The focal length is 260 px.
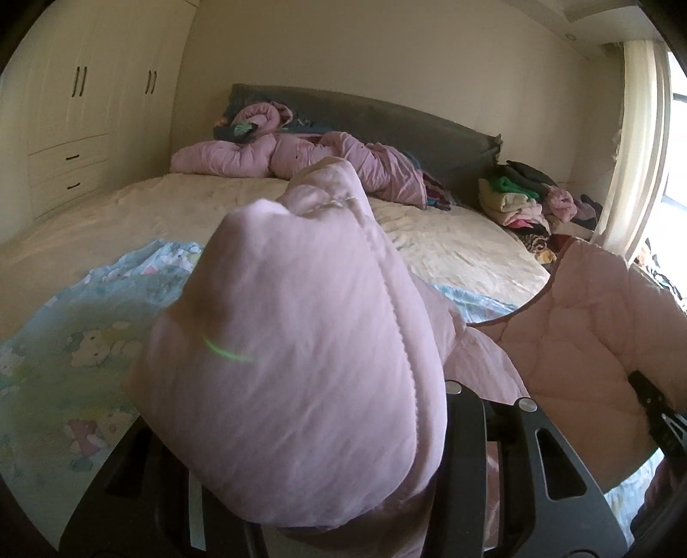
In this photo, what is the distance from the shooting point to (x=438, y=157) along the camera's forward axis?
1721 mm

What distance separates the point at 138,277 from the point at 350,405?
18.97 inches

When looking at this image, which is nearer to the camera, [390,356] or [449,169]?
[390,356]

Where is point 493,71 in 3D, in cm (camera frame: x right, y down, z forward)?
(129.8, -174.2, 149.6)

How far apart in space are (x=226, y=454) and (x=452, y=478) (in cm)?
5.1

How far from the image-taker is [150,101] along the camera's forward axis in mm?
1473

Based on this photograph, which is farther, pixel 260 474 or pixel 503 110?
pixel 503 110

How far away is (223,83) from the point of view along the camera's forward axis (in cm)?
169.4

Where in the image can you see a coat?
(576, 326)

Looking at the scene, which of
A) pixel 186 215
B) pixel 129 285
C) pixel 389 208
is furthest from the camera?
pixel 389 208

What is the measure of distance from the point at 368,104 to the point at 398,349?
2084mm

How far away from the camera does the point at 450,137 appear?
1690mm

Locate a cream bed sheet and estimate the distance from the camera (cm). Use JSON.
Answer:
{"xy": [451, 240], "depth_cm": 92.1}

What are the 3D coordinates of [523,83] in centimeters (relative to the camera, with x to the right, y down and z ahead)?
(162.5, -170.9, 148.4)

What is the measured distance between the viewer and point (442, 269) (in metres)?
0.667

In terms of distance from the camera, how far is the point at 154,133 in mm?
1719

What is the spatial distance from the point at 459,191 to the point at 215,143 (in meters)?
1.673

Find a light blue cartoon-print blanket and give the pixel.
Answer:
(77, 344)

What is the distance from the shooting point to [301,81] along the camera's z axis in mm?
1702

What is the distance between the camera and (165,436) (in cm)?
4.3
